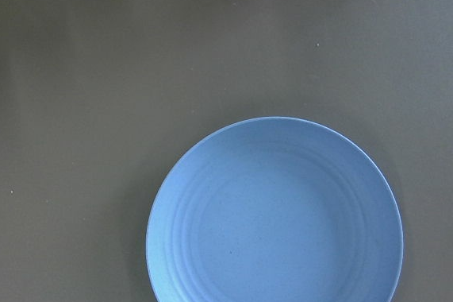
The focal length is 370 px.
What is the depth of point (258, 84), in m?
0.35
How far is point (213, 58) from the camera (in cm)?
34.9
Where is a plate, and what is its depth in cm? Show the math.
Location: (275, 237)
Edge pixels: (147, 230), (401, 230)
Size in the image = 401 - 147 = 254 px
Actual size ≈ 23.0 cm
Depth = focal length · actual size / size in the image = 370 · 23.0 / 254 = 33.5 cm
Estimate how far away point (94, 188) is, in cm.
34.8
